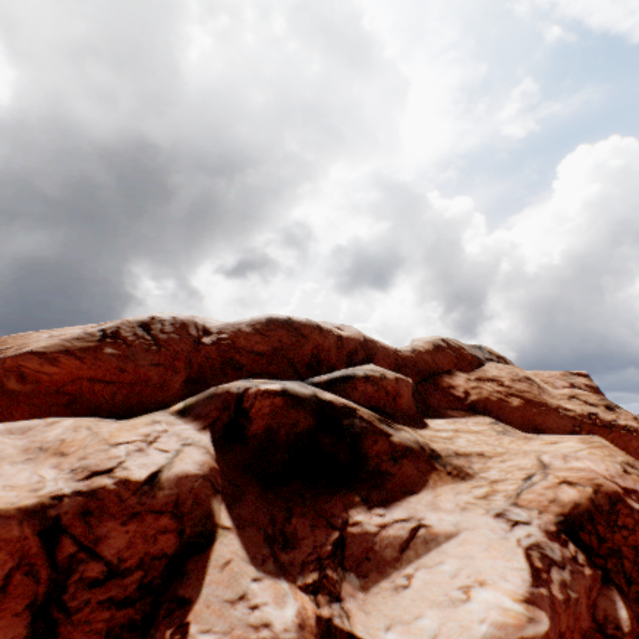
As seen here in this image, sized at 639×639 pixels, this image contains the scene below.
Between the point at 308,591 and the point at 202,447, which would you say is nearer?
the point at 308,591

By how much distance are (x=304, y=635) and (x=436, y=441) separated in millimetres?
11123

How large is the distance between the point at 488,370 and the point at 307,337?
47.5 feet

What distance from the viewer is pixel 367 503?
670 inches

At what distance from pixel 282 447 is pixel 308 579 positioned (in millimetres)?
6155

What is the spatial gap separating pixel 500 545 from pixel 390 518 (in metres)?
3.80

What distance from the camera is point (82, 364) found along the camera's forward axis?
23.1 m

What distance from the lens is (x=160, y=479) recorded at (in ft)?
50.7

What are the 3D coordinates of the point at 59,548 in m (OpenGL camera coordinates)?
(-7.07, -6.39, -13.61)

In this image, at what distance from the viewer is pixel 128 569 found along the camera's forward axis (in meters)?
13.7

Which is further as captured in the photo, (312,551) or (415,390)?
(415,390)

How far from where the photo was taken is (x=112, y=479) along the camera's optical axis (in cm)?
1528

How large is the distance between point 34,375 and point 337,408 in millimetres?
13856

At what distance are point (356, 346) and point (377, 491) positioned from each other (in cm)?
1183

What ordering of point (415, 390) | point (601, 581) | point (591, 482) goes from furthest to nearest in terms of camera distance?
point (415, 390) > point (591, 482) > point (601, 581)

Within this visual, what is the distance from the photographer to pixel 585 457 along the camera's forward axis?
17.9 m

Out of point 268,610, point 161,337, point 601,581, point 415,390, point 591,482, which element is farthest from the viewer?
point 415,390

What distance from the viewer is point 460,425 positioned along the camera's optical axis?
24798 mm

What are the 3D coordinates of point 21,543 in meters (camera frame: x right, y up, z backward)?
(-7.82, -6.01, -13.24)

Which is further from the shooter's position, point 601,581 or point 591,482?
point 591,482

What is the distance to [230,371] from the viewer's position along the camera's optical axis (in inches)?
996

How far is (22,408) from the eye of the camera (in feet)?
76.1

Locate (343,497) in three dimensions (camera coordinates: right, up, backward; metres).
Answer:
(0.96, -6.61, -17.03)
